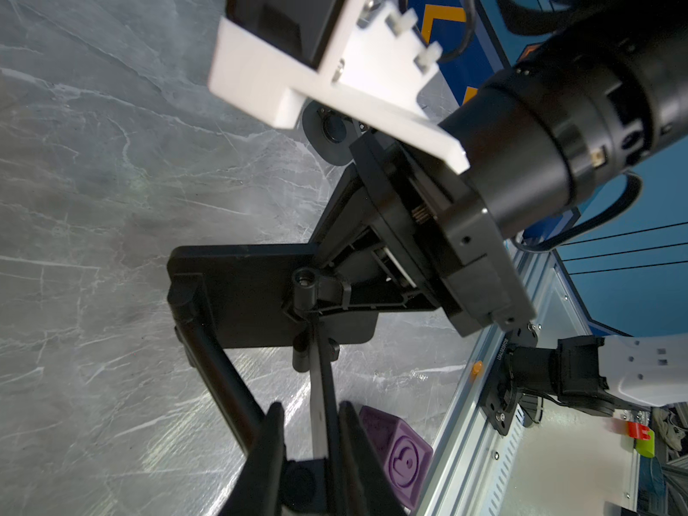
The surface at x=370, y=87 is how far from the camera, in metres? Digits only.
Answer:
0.089
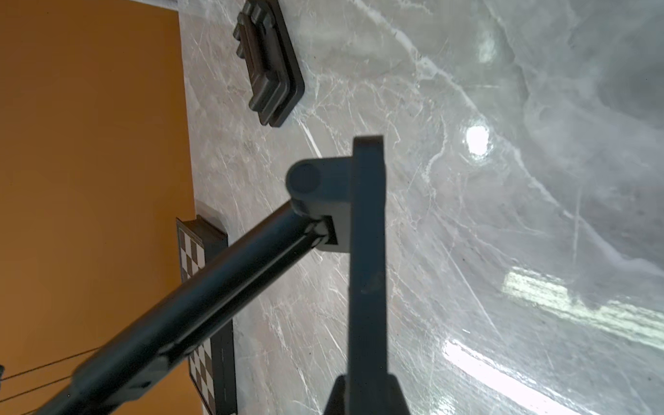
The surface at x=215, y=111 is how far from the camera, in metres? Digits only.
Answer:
0.527
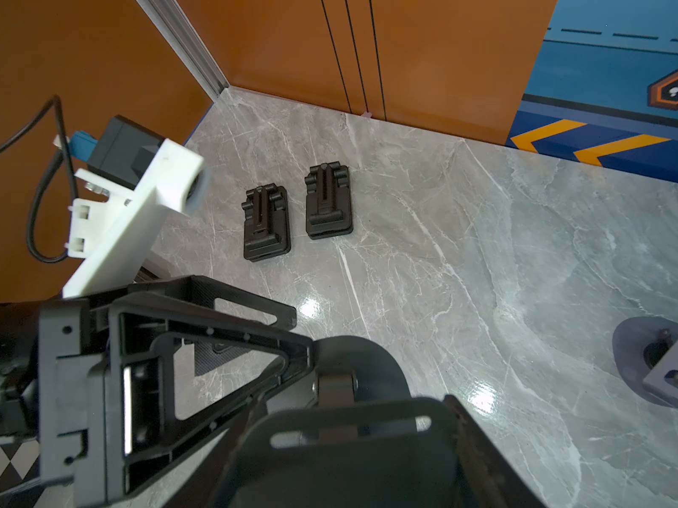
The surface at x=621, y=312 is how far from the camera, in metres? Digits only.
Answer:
0.307
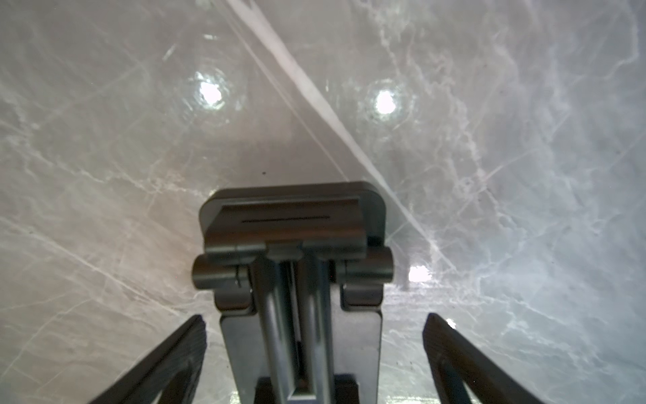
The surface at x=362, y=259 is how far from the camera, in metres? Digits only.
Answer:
0.078
